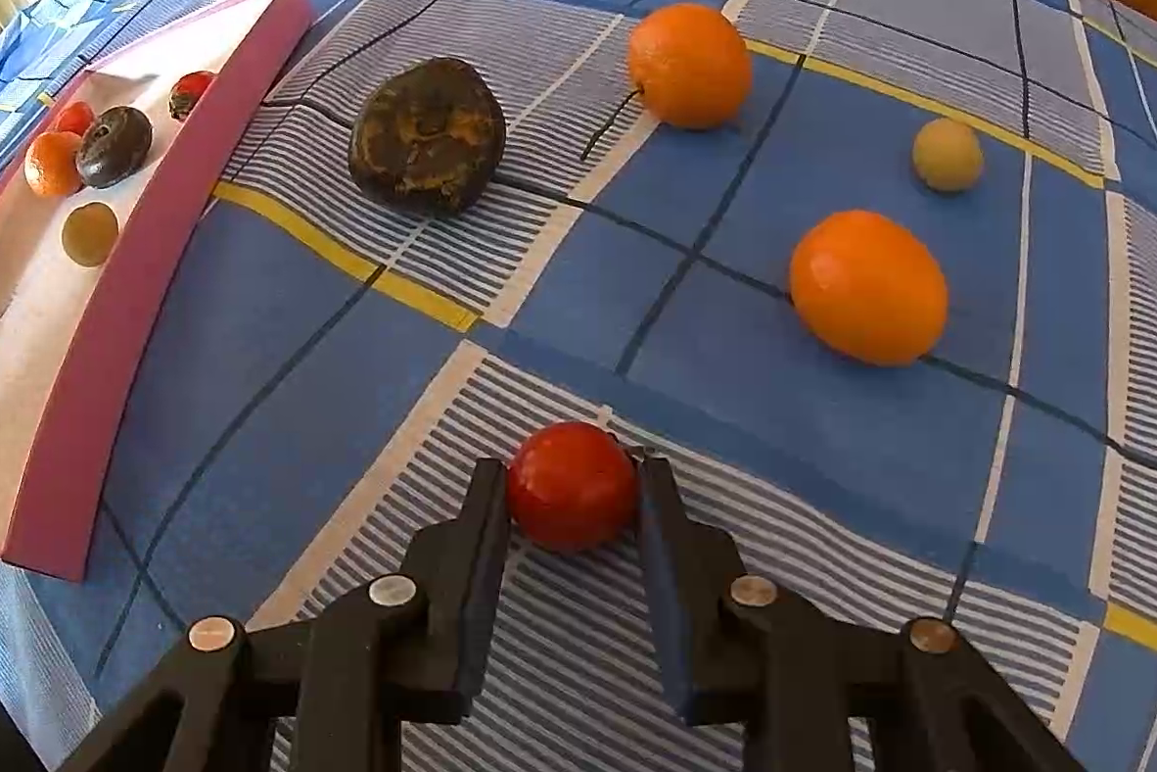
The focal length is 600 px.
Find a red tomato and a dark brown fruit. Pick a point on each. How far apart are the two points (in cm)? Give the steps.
Red tomato: pixel (570, 478), depth ≈ 11.2 cm
Dark brown fruit: pixel (428, 137), depth ≈ 16.6 cm
Difference across the image ≈ 9.2 cm
Depth difference = 16.6 − 11.2 = 5.4 cm
Distance = √(difference across the image² + depth difference²) = √(9.2² + 5.4²) = 10.7 cm
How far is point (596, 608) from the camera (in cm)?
11.0
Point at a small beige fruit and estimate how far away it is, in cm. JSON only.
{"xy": [945, 155], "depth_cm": 15.5}
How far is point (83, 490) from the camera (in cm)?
12.7
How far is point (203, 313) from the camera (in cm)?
16.7
